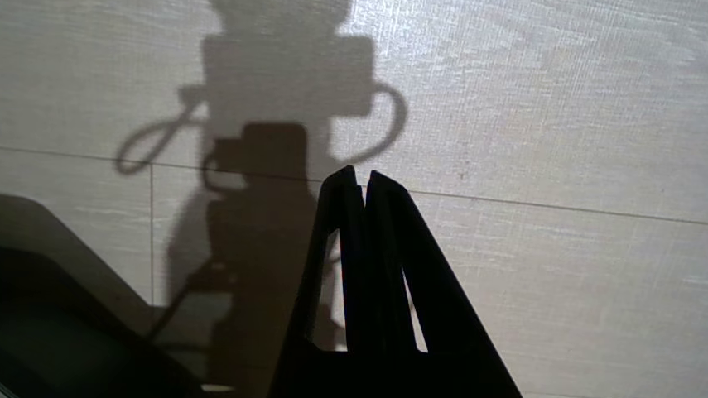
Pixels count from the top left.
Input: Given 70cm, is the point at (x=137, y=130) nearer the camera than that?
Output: Yep.
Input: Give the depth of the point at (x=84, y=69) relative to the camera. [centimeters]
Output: Approx. 39.9cm.
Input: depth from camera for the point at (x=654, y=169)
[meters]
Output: Approx. 0.452m.
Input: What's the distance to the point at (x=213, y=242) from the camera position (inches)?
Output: Approx. 18.0in.
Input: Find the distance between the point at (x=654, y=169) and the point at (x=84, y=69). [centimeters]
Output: Approx. 46.4cm.
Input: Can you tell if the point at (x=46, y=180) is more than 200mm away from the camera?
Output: Yep.
